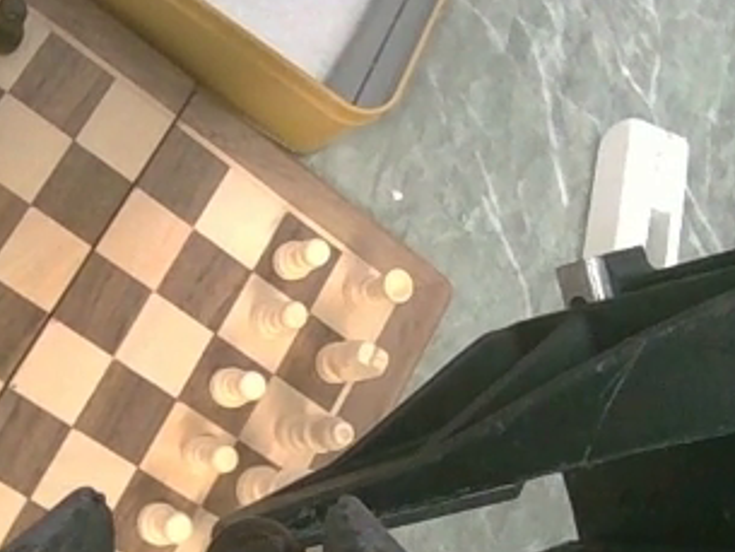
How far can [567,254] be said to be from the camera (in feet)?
1.771

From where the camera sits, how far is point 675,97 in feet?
1.942

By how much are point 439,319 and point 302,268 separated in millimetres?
99

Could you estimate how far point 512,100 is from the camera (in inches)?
21.10

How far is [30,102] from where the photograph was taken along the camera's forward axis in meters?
0.387

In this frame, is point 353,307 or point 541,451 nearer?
point 541,451

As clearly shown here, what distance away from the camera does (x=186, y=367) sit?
403mm

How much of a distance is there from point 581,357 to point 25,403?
9.53 inches

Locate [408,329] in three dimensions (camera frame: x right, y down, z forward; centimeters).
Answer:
(1.7, 2.4, 45.7)

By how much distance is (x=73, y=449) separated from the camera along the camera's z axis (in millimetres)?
375

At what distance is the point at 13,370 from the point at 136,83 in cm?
12.3

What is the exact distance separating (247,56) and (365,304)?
0.111 meters

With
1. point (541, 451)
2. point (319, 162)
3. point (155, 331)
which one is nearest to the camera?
point (541, 451)

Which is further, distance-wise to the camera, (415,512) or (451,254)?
(451,254)

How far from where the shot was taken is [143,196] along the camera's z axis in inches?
15.90

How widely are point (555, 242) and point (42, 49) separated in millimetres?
269

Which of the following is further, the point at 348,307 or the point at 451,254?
the point at 451,254

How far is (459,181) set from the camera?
1.681ft

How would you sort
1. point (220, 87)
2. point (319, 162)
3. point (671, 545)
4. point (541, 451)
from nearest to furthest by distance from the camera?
point (541, 451) → point (671, 545) → point (220, 87) → point (319, 162)

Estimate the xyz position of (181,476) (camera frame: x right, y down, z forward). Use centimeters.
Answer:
(-7.2, 7.8, 39.5)

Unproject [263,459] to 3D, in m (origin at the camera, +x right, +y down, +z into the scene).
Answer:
(-0.042, 0.074, 0.412)

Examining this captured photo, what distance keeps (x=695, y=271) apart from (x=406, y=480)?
0.216 ft

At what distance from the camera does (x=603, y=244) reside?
1.748 feet
